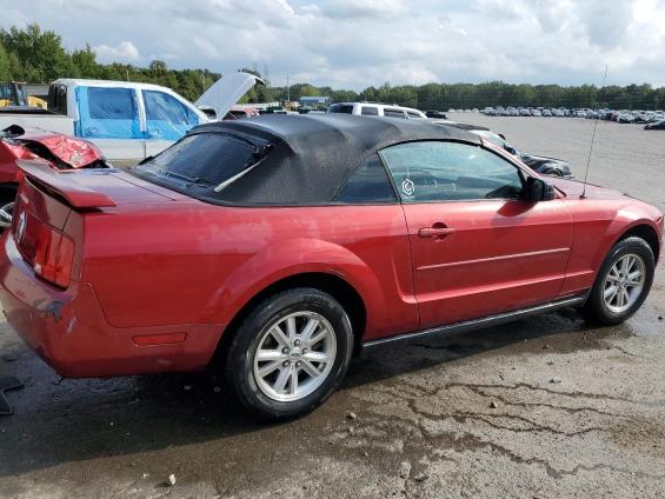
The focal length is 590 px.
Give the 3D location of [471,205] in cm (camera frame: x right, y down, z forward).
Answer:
(88, -28, 376)

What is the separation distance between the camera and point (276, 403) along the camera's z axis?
3.13m

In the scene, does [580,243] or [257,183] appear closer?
[257,183]

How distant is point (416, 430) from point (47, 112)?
913 centimetres

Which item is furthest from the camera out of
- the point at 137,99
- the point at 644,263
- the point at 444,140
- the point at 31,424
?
the point at 137,99

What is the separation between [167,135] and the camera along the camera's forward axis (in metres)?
10.2

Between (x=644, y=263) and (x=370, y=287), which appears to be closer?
(x=370, y=287)

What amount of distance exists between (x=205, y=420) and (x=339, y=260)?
114cm

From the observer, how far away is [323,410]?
11.1ft

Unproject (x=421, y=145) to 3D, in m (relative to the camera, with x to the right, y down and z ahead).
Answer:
(0.56, -0.65, 3.72)

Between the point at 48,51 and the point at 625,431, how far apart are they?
81779 millimetres

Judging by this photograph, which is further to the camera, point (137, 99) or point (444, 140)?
point (137, 99)

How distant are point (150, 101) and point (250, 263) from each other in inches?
322

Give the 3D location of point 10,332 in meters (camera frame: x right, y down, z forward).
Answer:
(-2.32, 0.60, 4.27)

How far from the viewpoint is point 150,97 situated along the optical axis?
1017 centimetres

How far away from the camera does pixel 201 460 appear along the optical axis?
2.84 metres

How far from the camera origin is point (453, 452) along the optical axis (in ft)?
9.81

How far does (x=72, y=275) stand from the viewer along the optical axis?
265 centimetres

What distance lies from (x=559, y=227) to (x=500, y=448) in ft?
5.85

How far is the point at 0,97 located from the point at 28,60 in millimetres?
44609

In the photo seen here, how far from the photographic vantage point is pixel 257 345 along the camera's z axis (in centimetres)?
298

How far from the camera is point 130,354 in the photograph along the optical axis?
2.76 metres

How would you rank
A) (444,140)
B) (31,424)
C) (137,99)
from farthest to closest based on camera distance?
(137,99)
(444,140)
(31,424)
